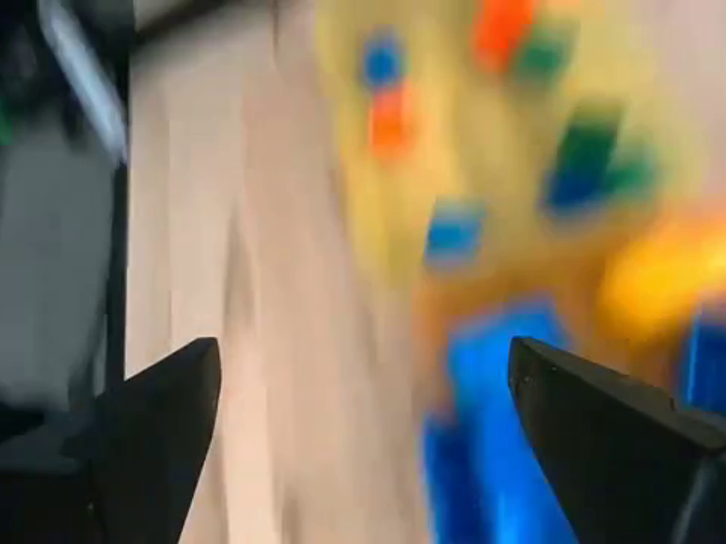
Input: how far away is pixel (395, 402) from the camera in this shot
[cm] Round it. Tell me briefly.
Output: Around 33 cm.
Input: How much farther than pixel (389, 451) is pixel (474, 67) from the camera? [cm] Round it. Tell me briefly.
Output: by 9 cm
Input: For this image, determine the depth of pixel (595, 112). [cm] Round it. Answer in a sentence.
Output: The depth is 35 cm.
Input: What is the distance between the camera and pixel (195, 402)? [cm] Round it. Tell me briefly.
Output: About 9 cm.
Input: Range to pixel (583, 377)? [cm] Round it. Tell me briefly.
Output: Depth: 9 cm.
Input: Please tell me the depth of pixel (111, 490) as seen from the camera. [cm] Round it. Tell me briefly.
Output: Roughly 6 cm from the viewpoint.
